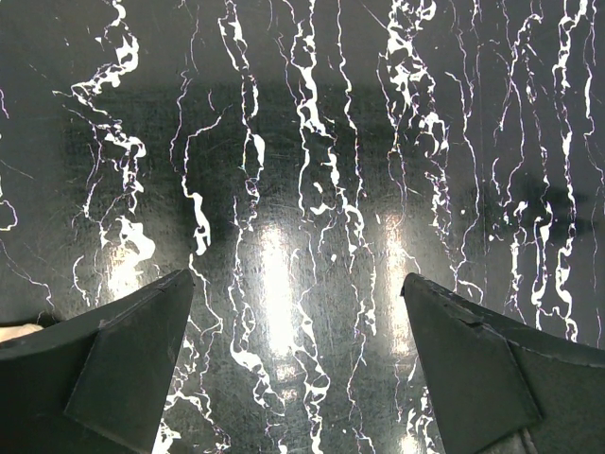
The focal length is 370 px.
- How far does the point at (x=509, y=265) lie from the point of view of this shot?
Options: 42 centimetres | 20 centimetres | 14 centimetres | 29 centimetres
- 42 centimetres
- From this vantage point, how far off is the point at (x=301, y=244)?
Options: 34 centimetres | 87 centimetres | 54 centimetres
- 34 centimetres
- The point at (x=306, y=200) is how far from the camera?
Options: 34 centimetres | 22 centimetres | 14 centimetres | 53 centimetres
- 34 centimetres
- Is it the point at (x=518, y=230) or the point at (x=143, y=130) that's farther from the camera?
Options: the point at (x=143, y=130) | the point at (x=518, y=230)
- the point at (x=518, y=230)
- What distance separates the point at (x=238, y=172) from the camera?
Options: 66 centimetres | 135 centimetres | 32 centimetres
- 32 centimetres
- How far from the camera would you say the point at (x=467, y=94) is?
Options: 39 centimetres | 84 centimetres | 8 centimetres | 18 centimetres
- 39 centimetres
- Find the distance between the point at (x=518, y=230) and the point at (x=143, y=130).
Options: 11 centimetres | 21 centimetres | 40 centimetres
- 40 centimetres
